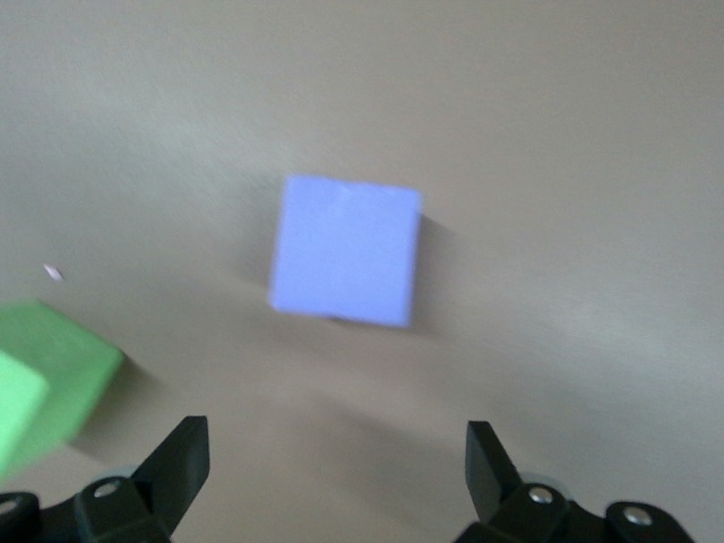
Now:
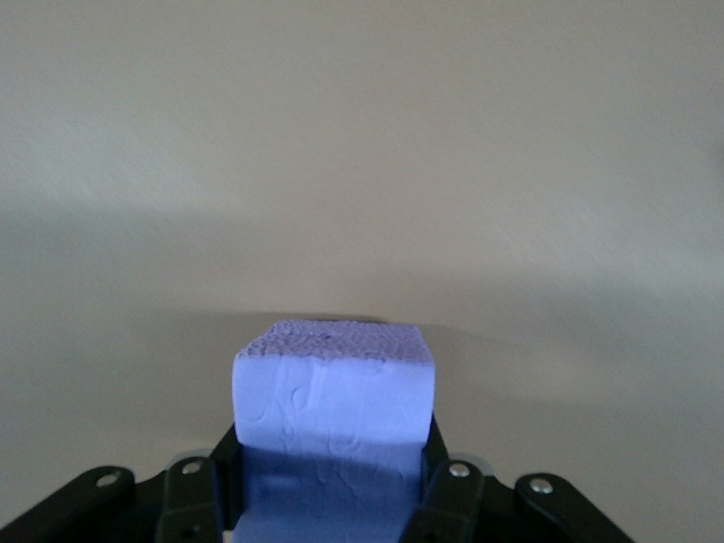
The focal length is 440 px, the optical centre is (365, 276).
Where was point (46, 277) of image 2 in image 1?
[409, 380]
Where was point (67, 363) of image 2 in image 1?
[401, 449]
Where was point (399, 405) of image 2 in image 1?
out of view
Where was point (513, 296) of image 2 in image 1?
out of view
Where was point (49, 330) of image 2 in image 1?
[396, 420]
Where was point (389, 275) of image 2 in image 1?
[667, 454]
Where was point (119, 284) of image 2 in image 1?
[462, 401]
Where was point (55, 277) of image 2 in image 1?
[415, 382]
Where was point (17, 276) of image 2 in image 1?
[387, 373]
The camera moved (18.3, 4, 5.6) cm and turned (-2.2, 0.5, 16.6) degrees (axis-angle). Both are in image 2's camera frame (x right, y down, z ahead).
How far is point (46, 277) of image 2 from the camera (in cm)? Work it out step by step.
Same point in image 1: (409, 380)
Lens distortion: small
Without the rotation = (409, 380) rotated by (2.2, -0.5, -16.6) degrees = (430, 346)
Disparity in x = 430 - 46 = 384 px
Pixels from centre = 430 - 365 = 65 px
Depth = (focal length * move right - pixels from centre * move ahead) / disparity = (440 * 18.3 - 65 * 5.6) / 384 = (8052 - 364) / 384 = 7688 / 384 = 20.0 cm
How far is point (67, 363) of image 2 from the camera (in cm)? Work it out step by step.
Same point in image 1: (401, 449)
Lens distortion: small
Without the rotation = (401, 449) rotated by (2.2, -0.5, -16.6) degrees = (442, 413)
Disparity in x = 442 - 67 = 375 px
Pixels from centre = 442 - 365 = 77 px
Depth = (focal length * move right - pixels from centre * move ahead) / disparity = (440 * 18.3 - 77 * 5.6) / 375 = (8052 - 431.2) / 375 = 7620.8 / 375 = 20.3 cm
